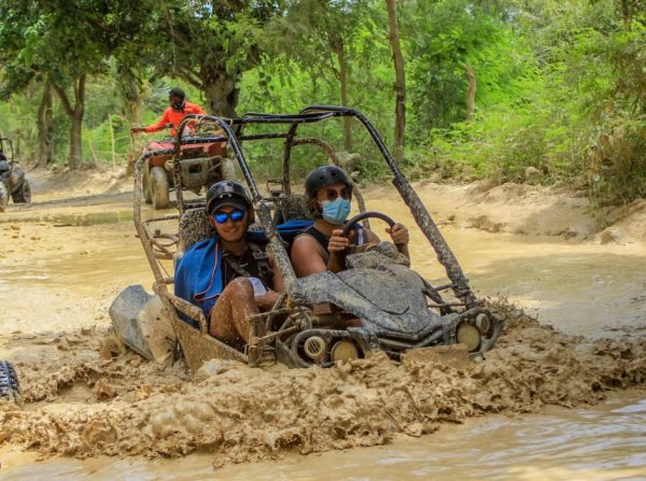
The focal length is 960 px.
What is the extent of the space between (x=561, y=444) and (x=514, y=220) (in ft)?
25.8

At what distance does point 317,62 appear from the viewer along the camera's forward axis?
57.0 ft

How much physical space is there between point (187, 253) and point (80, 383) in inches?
39.5

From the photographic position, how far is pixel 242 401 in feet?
14.3

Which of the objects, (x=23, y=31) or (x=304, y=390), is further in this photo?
(x=23, y=31)

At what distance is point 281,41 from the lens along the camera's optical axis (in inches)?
617

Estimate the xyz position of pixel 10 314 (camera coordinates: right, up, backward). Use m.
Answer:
(-2.62, -0.62, -8.05)

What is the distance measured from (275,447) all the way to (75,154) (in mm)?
29222

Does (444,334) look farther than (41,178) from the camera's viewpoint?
No

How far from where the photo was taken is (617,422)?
4211 mm

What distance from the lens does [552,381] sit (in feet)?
15.1

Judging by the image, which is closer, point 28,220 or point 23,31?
point 28,220

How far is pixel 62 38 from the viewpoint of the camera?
65.2 ft

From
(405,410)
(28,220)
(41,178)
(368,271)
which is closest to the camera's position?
(405,410)

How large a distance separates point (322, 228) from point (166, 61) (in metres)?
15.8

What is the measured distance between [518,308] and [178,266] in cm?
271

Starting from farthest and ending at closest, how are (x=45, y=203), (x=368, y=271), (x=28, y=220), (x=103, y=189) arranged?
(x=103, y=189)
(x=45, y=203)
(x=28, y=220)
(x=368, y=271)

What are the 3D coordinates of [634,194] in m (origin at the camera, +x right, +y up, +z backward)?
(3.32, 0.49, -10.27)

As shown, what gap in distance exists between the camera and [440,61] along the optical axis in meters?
19.5

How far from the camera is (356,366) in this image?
454cm

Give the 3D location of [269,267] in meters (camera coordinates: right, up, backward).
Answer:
(-0.31, -0.16, -5.64)

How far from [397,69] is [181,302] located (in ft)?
37.8

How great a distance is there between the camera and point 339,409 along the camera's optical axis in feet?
13.9
